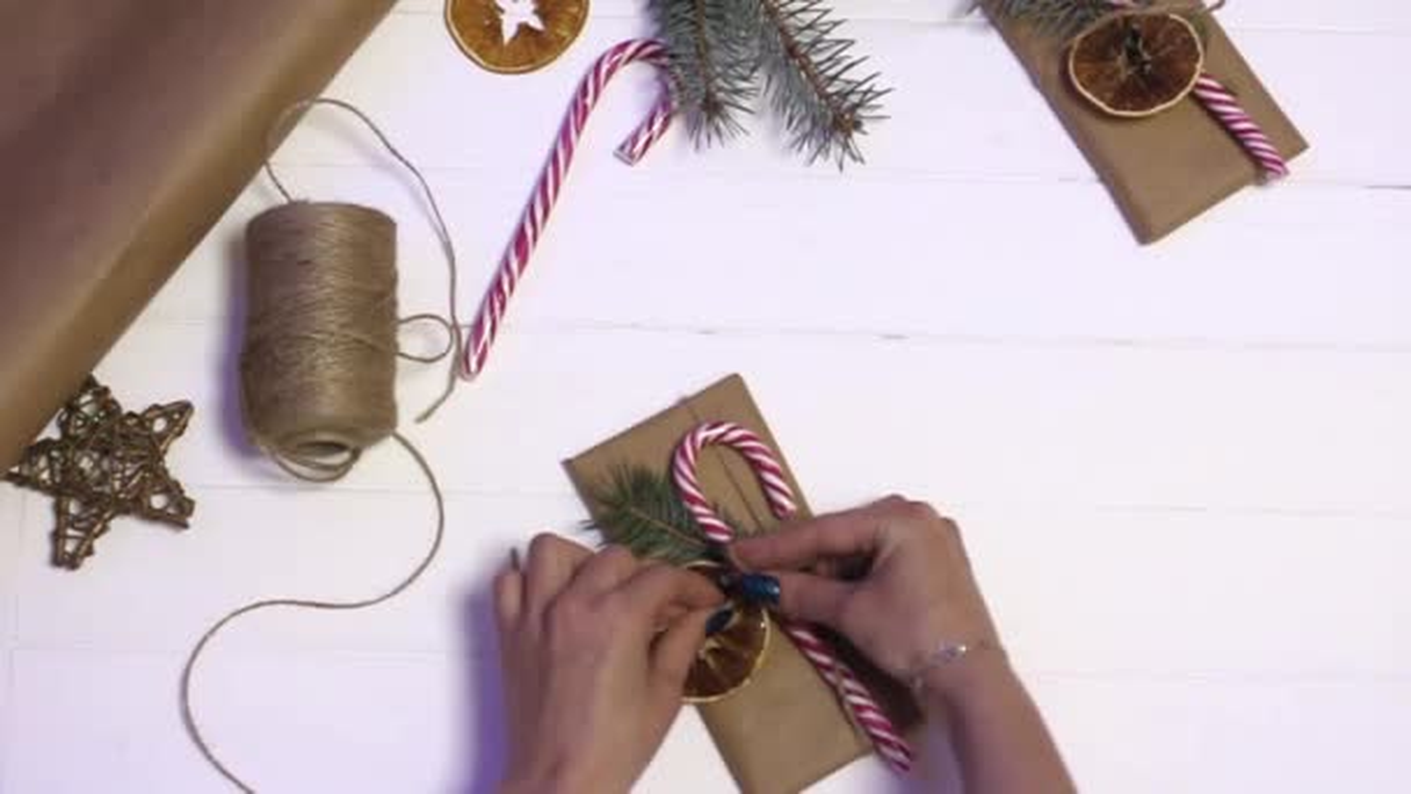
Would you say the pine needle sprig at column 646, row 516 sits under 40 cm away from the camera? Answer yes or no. No.
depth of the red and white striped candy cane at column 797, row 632 Relative to the camera, the red and white striped candy cane at column 797, row 632 sits at a depth of 80.5 cm.
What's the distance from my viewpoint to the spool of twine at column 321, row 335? The estimated depth of the spool of twine at column 321, row 335 from the camera is 78.6 cm.
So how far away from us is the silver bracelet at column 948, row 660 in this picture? The depth of the silver bracelet at column 948, row 660 is 76.2 cm.
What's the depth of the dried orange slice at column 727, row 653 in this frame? Along the camera's viewing axis, the dried orange slice at column 727, row 653 is 80.4 cm out.
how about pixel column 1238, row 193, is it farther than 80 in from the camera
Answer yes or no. No.
